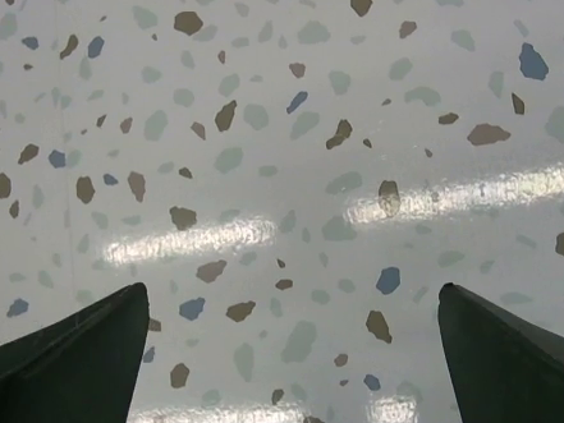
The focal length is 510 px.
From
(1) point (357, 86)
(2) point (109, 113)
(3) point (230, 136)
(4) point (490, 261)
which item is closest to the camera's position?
(4) point (490, 261)

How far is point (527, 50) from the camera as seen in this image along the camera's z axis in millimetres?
266

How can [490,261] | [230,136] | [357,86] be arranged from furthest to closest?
[230,136], [357,86], [490,261]

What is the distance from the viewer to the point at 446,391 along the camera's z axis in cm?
25.7

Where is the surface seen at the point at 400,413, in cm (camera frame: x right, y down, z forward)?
(6.4, 10.9, 26.3)

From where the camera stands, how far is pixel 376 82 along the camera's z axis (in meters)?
0.29

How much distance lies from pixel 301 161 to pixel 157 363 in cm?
15.3

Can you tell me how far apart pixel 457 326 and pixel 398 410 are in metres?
0.15

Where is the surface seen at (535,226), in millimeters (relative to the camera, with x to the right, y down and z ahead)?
(130, 8, 254)

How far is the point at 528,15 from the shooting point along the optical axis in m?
0.27

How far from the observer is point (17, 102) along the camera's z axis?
0.37 metres

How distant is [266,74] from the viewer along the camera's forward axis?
1.021 feet

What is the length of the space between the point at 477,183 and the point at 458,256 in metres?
0.04

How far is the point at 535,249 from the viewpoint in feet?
0.83

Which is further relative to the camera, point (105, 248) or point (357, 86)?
point (105, 248)

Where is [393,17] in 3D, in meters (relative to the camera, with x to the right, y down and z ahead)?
(0.064, -0.111, 0.291)

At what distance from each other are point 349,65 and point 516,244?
13.6 cm

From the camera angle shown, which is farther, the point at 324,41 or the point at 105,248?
the point at 105,248

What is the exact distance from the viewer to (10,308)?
0.35 meters

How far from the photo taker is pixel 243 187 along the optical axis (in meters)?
0.31

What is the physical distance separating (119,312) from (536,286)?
212 millimetres

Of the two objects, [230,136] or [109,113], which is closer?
[230,136]

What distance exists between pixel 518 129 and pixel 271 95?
5.56 inches
